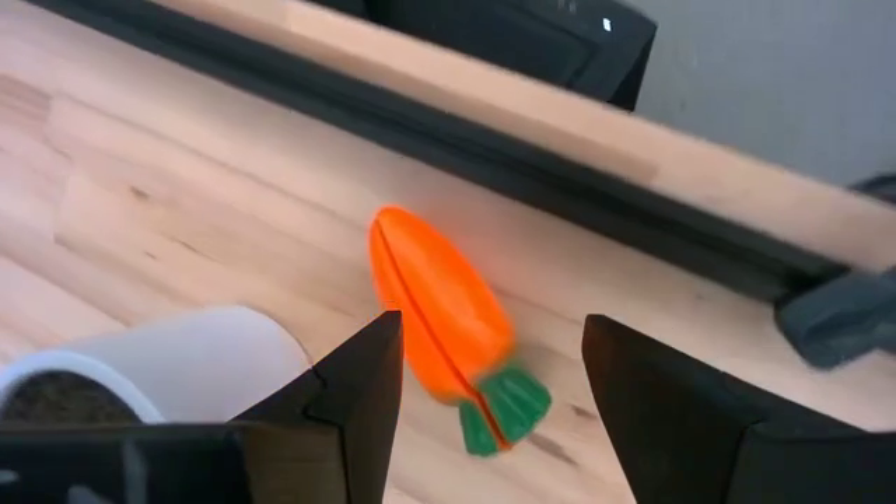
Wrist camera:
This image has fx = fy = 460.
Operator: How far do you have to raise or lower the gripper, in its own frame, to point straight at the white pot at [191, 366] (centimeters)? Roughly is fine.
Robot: down by 3 cm
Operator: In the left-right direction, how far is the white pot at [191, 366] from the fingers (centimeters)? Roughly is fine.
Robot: left by 10 cm
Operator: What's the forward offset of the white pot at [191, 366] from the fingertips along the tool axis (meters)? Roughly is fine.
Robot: 0.04 m
